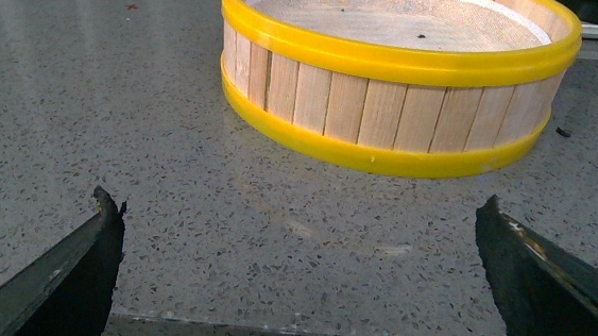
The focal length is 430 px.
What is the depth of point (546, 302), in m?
0.078
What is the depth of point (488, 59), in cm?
18.8
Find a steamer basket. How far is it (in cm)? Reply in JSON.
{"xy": [396, 73], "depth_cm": 18.9}
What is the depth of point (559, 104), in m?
0.299
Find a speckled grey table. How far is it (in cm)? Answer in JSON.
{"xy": [79, 62], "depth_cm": 32.3}
